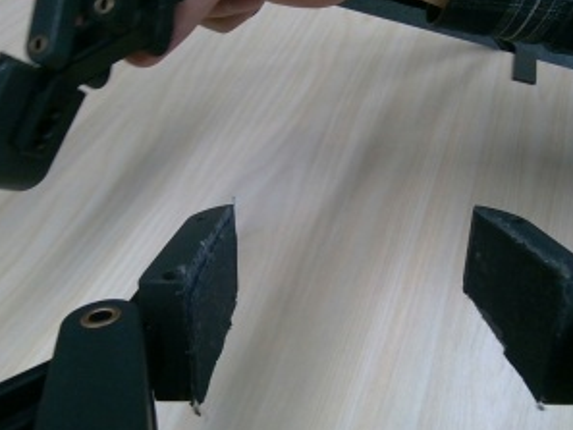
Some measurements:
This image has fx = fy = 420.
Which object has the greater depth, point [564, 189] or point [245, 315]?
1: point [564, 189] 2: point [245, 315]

1

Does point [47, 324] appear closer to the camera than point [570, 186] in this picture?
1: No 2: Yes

2

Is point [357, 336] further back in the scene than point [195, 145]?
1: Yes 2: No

2

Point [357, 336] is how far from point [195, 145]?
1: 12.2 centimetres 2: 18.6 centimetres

2

